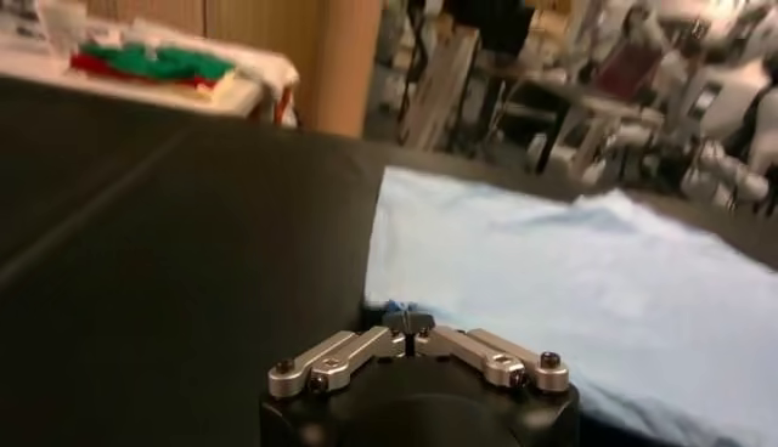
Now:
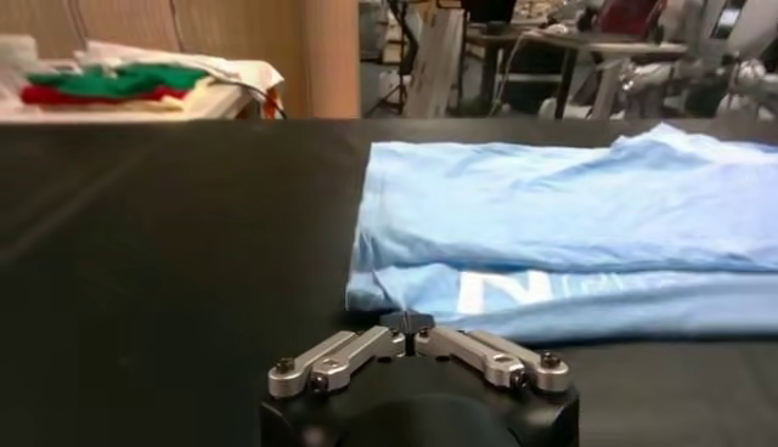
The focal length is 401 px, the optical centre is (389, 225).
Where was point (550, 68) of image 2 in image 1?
[547, 105]
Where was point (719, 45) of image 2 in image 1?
[693, 123]
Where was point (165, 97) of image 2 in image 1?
[199, 87]
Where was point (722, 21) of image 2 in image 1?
[699, 102]
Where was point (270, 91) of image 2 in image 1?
[286, 89]
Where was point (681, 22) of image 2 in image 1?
[670, 91]
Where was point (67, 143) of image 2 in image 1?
[113, 117]
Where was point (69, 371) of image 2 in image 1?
[143, 315]
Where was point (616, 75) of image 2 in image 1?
[601, 130]
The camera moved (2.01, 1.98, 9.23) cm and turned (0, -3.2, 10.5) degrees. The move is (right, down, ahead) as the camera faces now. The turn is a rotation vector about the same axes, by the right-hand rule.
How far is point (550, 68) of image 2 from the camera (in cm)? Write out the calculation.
In image 1: (547, 105)
Lens distortion: small
With the camera's turn undone = (547, 105) rotated by (0, 3.2, -10.5) degrees = (548, 73)
Disparity in y = 73 - 68 = 5 px, too small to triangulate
Depth by eye ≈ 363.9 cm
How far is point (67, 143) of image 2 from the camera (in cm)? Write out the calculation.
In image 1: (113, 117)
Lens distortion: small
With the camera's turn undone = (113, 117) rotated by (0, 3.2, -10.5) degrees = (130, 169)
Disparity in x = 130 - 67 = 63 px
Pixels from centre = 130 - 389 = -259 px
Depth = (focal length * move right - pixels from centre * move ahead) / disparity = (401 * 2.01 - (-259) * 9.23) / 63 = (806.01 - (-2390.57)) / 63 = 3196.58 / 63 = 50.7 cm
